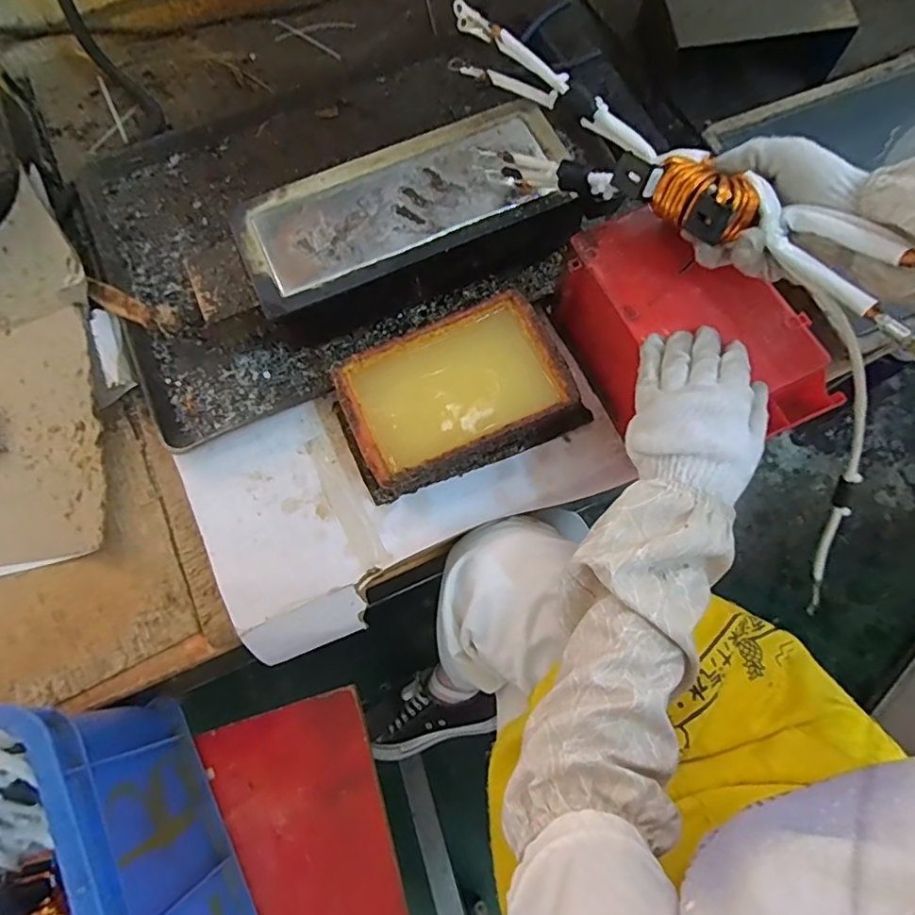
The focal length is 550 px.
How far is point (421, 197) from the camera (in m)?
0.536
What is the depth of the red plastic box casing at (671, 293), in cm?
51.4
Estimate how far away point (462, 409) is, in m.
0.501
